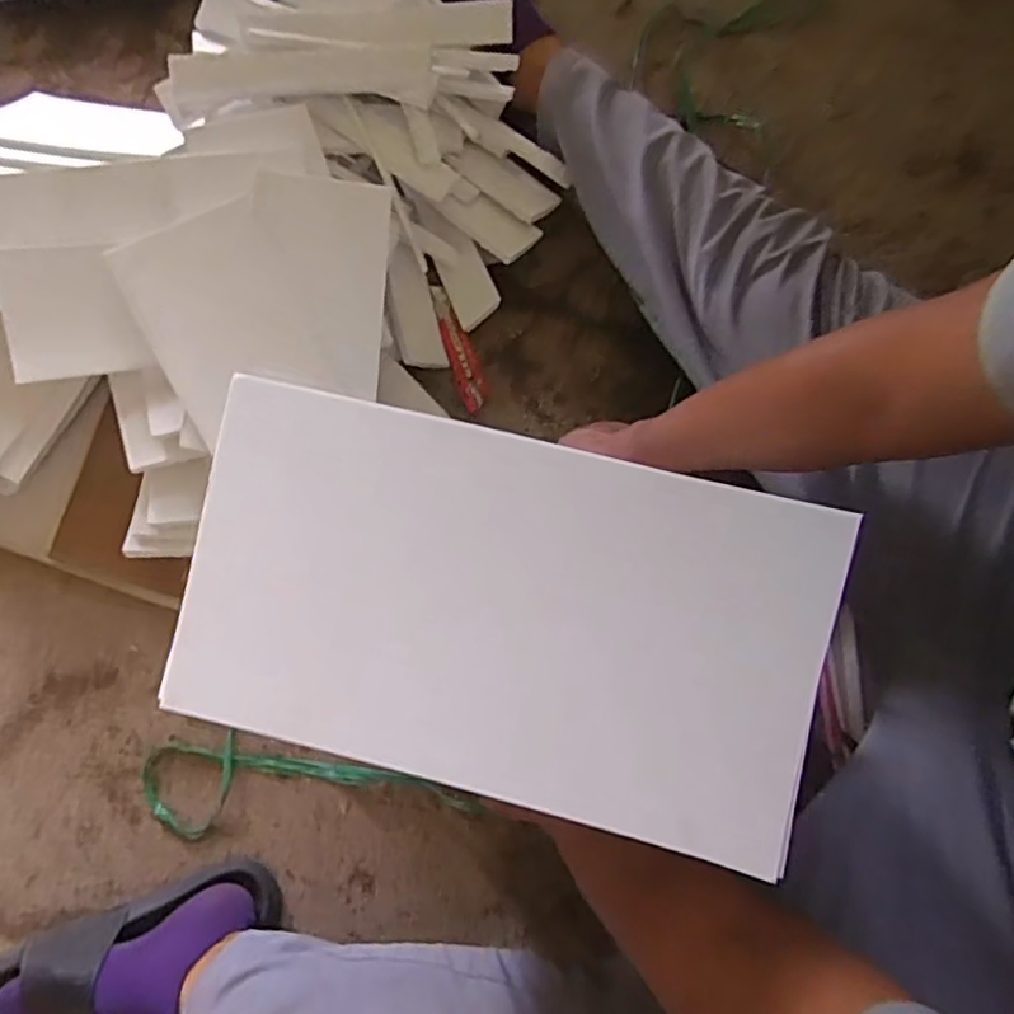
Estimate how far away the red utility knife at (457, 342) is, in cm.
86.5
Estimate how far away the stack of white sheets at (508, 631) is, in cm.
33.1
